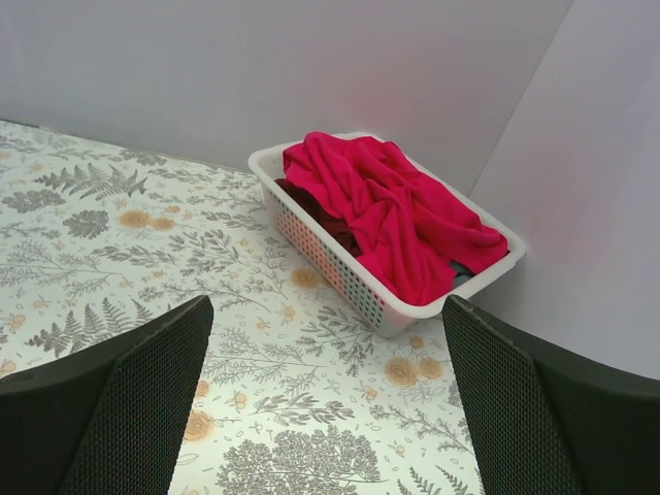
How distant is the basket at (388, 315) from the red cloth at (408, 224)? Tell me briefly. Close to 0.108 metres.
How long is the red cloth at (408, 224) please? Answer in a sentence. It's 0.257 metres long.
